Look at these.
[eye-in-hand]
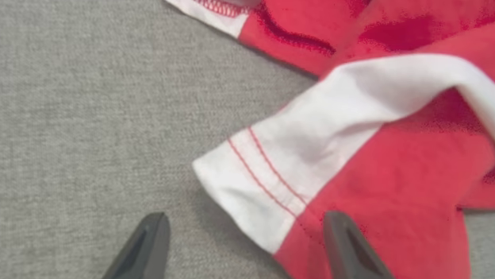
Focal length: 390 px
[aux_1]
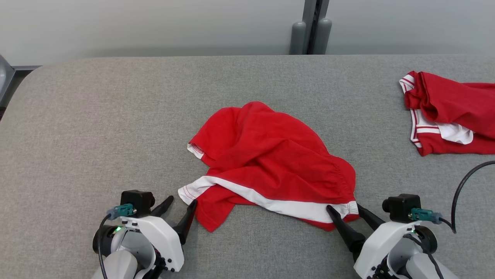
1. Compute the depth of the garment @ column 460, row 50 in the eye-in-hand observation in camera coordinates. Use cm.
roughly 11.2 cm
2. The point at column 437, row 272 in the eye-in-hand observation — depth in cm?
roughly 10.2 cm
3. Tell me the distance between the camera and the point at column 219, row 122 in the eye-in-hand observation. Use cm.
roughly 13.7 cm
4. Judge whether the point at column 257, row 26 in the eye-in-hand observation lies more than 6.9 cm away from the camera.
yes
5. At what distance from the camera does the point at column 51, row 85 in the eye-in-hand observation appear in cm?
roughly 13.0 cm
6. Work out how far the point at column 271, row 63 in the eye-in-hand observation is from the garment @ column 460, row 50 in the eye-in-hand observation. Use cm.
roughly 6.9 cm
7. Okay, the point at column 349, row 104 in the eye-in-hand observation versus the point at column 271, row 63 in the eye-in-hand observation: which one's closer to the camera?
the point at column 349, row 104 in the eye-in-hand observation
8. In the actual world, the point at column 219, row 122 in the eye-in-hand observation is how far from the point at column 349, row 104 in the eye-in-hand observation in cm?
roughly 4.8 cm
